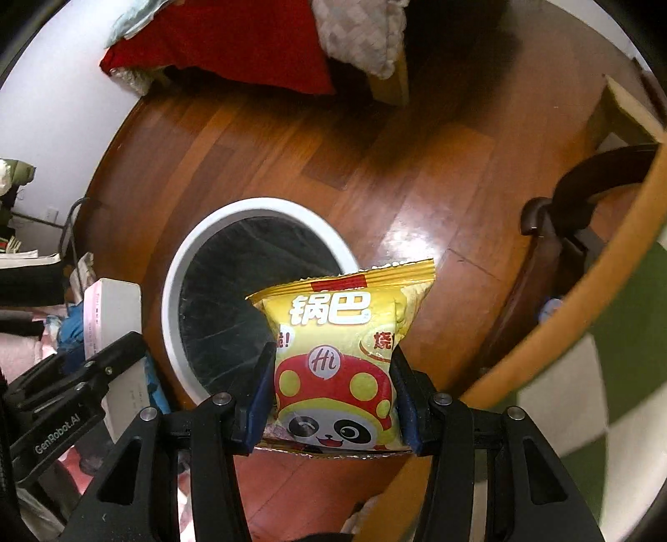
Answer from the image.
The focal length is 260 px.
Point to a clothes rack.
Not found.
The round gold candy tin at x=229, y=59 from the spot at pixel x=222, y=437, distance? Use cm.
No round gold candy tin visible.
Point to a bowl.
No bowl in this image.
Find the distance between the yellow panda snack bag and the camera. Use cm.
9.1
